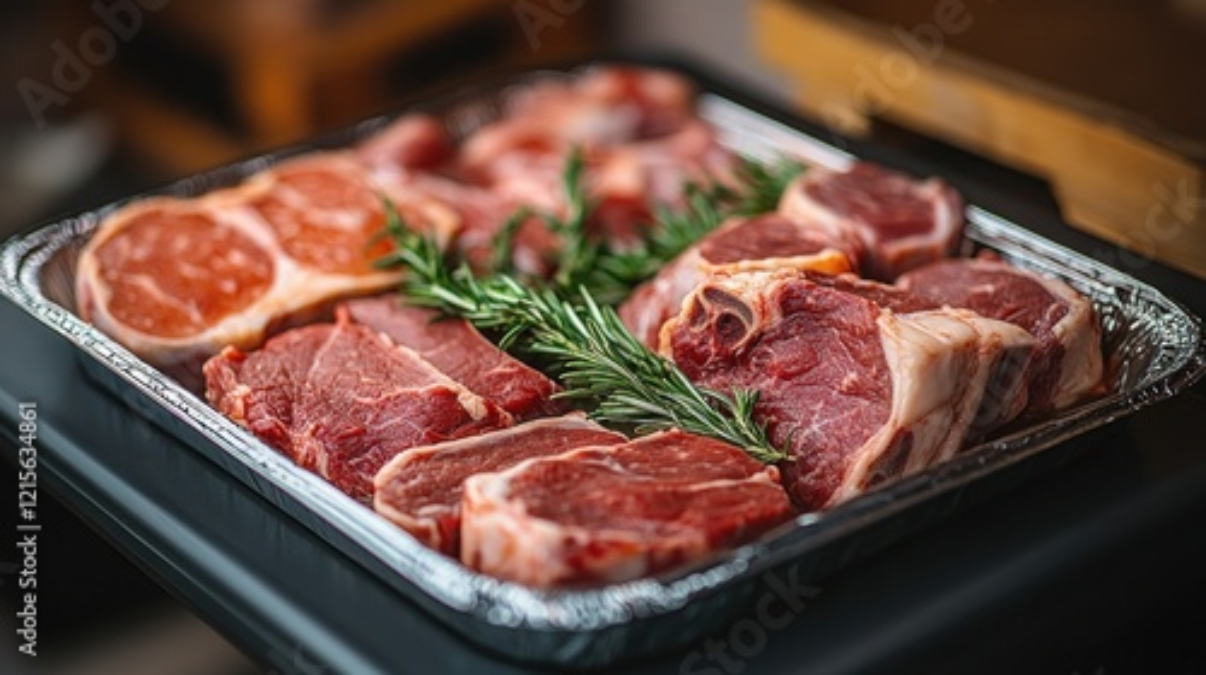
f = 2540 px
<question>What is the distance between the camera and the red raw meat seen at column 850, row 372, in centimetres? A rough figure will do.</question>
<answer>66 centimetres.</answer>
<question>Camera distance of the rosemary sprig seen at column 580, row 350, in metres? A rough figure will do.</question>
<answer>0.70 metres.</answer>
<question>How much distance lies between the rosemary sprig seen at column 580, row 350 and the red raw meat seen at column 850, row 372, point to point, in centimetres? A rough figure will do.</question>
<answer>8 centimetres.</answer>
